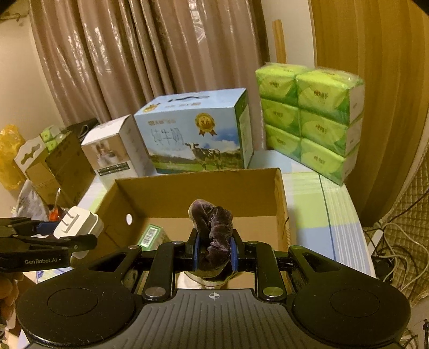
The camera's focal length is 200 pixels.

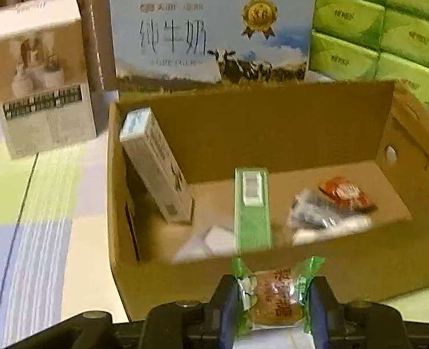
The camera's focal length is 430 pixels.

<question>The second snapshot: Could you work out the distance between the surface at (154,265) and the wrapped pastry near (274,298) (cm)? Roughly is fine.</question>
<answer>15</answer>
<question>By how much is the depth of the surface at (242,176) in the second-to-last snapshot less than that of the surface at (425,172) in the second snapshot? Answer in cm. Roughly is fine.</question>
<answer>9</answer>
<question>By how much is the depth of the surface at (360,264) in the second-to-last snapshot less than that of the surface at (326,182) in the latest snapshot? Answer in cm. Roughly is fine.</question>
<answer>23</answer>
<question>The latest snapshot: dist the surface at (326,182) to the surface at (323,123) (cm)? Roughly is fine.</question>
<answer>7</answer>
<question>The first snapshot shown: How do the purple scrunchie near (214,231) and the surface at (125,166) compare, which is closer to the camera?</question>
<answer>purple scrunchie near (214,231)</answer>
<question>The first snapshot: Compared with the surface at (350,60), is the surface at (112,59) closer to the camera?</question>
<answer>no</answer>
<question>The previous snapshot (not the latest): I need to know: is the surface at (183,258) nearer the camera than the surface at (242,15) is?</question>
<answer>yes</answer>
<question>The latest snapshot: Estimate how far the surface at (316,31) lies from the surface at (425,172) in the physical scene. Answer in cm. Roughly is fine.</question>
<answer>36</answer>
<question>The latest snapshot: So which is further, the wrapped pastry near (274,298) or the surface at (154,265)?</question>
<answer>surface at (154,265)</answer>
